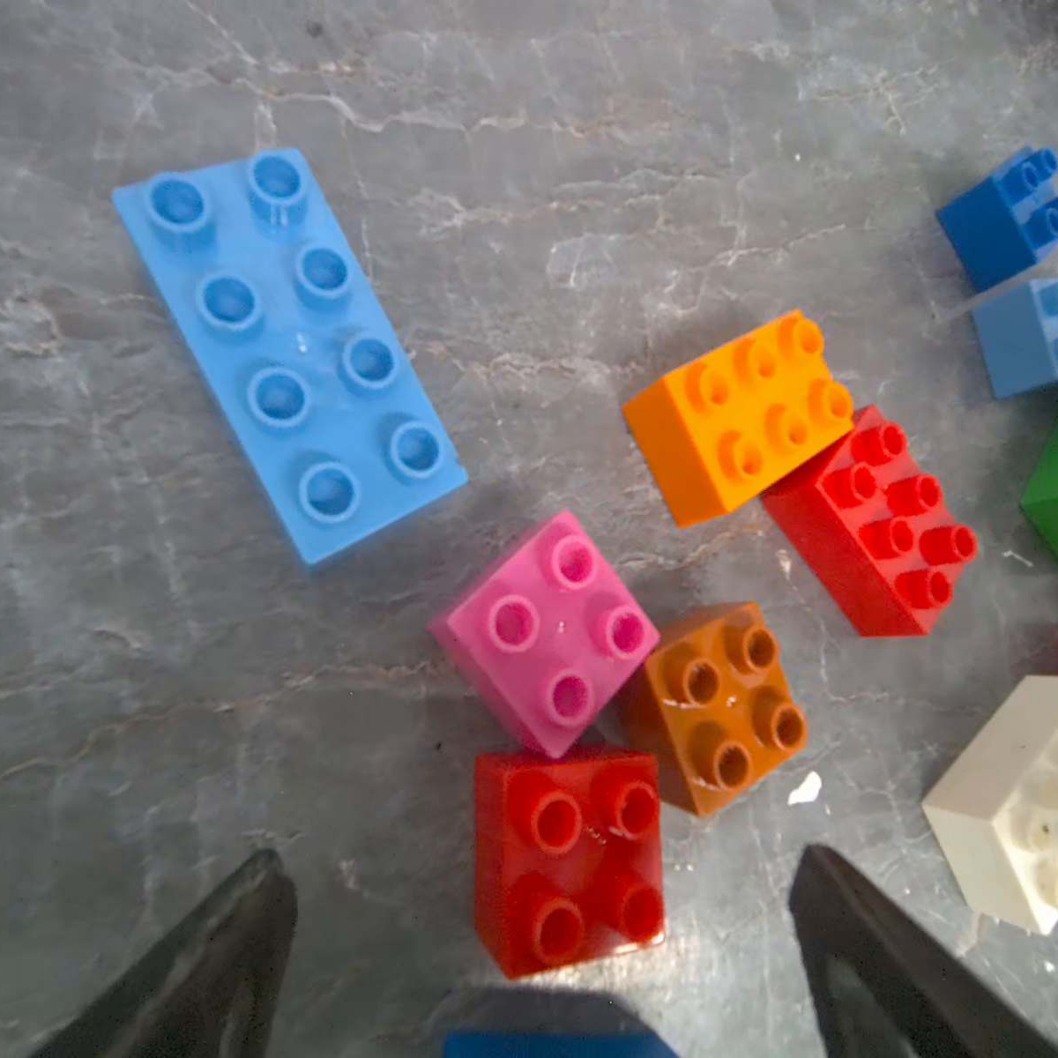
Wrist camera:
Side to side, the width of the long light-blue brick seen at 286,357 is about 3.1 cm.
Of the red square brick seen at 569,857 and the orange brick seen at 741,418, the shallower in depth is the red square brick.
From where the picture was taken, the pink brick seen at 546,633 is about 11.0 cm away.
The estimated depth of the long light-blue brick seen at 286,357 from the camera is 9.9 cm.
